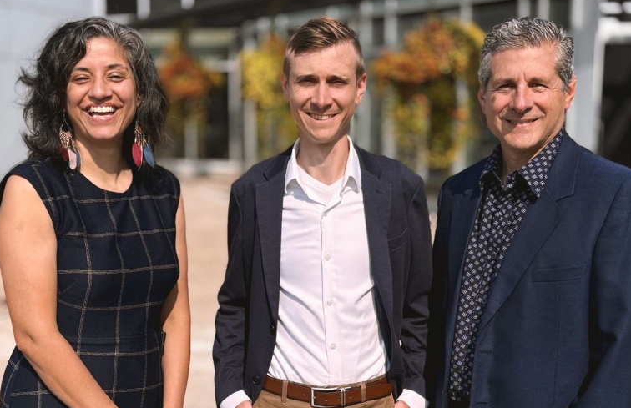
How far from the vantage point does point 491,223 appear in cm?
218

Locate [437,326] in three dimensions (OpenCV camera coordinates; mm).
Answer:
(421, 422, 2421)

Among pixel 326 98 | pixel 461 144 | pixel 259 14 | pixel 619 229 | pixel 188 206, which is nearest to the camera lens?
pixel 619 229

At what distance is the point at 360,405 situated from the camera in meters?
2.32

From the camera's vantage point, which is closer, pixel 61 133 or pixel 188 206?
pixel 61 133

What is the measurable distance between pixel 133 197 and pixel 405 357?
1.07 meters

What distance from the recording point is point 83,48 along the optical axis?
2.07 m

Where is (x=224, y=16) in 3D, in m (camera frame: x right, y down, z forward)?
(-2.26, -4.69, 17.57)

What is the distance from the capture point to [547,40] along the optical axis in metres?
2.03

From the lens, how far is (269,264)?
2.36 meters

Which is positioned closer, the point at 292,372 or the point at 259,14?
the point at 292,372

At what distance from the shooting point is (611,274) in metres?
1.88

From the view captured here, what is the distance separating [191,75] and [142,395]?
16.5 meters

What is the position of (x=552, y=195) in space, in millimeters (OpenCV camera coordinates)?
(681, -24, 2024)

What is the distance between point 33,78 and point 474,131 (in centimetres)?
991

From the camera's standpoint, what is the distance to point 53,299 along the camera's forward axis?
1.94m

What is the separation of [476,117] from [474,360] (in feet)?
31.8

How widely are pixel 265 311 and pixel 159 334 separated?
0.36 m

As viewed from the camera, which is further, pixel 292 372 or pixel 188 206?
pixel 188 206

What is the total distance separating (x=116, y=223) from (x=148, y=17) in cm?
1715

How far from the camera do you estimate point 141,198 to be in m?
2.22

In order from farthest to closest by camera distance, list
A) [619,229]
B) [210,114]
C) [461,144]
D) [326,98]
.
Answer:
[210,114] > [461,144] > [326,98] > [619,229]

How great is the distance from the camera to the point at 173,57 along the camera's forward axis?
1823 centimetres
